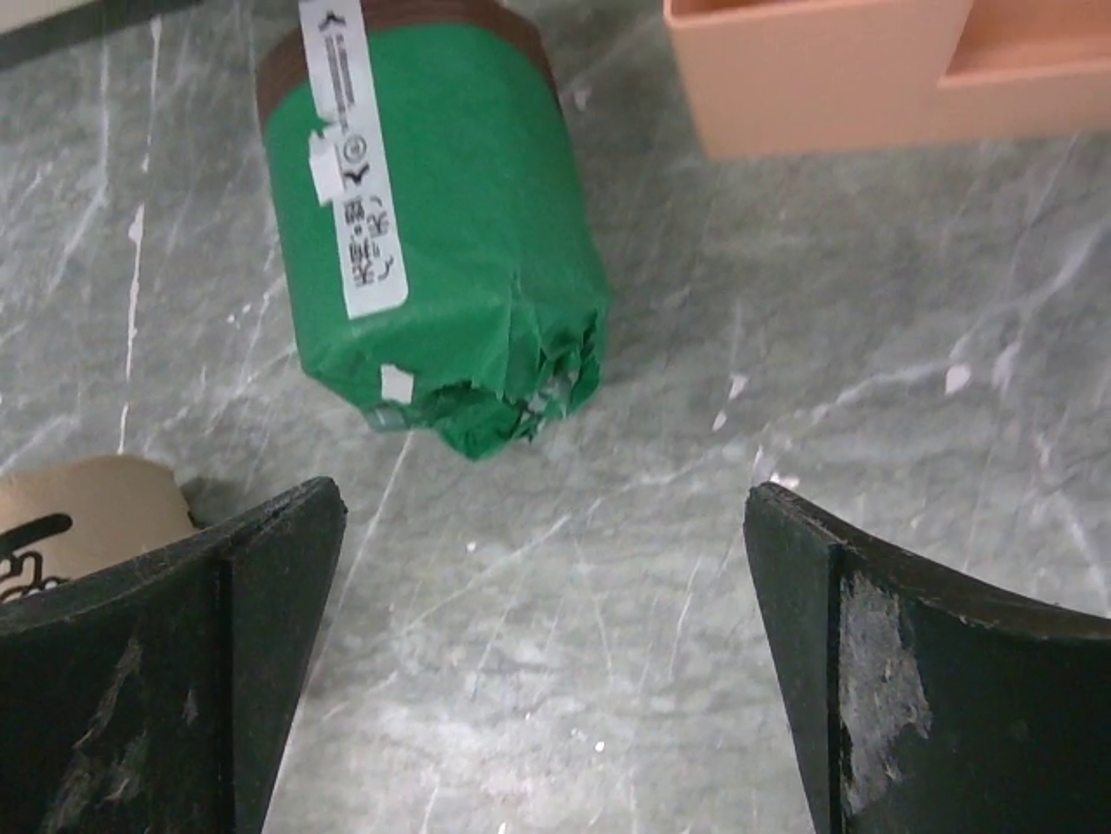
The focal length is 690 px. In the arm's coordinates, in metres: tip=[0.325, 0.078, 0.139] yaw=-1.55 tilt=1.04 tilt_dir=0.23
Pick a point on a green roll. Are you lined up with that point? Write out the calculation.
Green roll: pixel (479, 351)
Spot straight below the gripper: (668, 492)
Offset right in the picture ≈ -0.038 m
Offset up in the picture ≈ 0.041 m
Picture right, in the arm's axes = (cos(yaw), sin(yaw)) = (cos(-1.55), sin(-1.55)) = (0.021, -1.000)
Picture up, in the arm's axes = (-sin(yaw), cos(yaw)) = (1.000, 0.021)
Move = offset right * picture right + offset up * picture up = -0.038 * (0.021, -1.000) + 0.041 * (1.000, 0.021) = (0.040, 0.039) m
New position = tip + move = (0.325, 0.078) + (0.040, 0.039) = (0.365, 0.117) m
Distance to move = sqrt(0.040^2 + 0.039^2) = 0.056 m
Lined up (within 0.02 m)? 0.056 >= 0.02, so no
